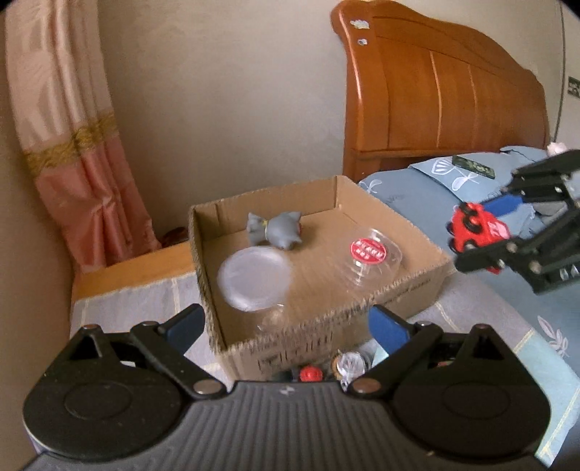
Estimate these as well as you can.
Query: So how far away from us is pixel (481,285) in this picture?
Result: 31.7 cm
Query: camera to pixel (149,272) distance pls
Result: 36.1 cm
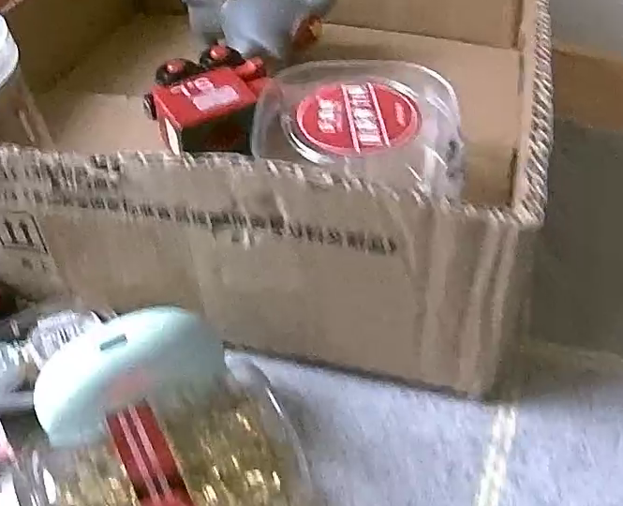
Query: So how far away from us is pixel (208,146) in this picture?
Result: 27.9 cm
Query: camera to pixel (442,111) distance pls
Result: 24.7 cm
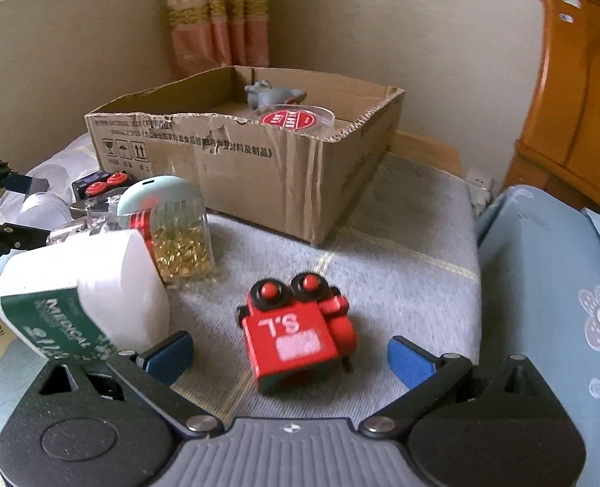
Query: So how far away from us is pixel (313,254) in this picture?
Result: 19.9 cm
Query: camera to pixel (285,112) distance pls
Result: 24.3 cm
